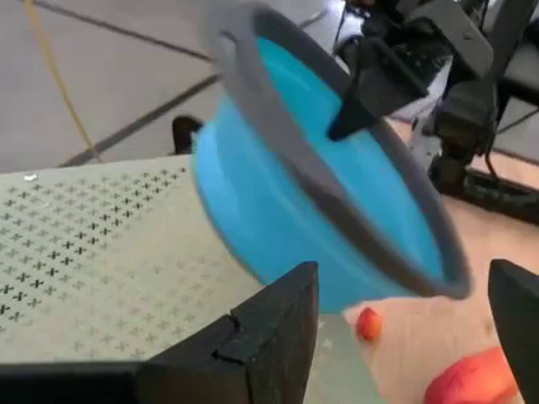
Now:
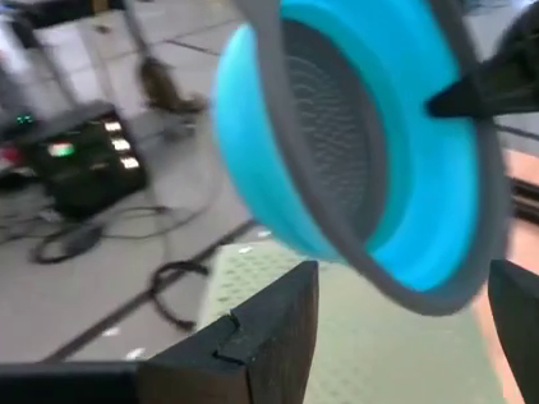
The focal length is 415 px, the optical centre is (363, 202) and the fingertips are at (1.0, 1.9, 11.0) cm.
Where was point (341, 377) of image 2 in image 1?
[170, 309]
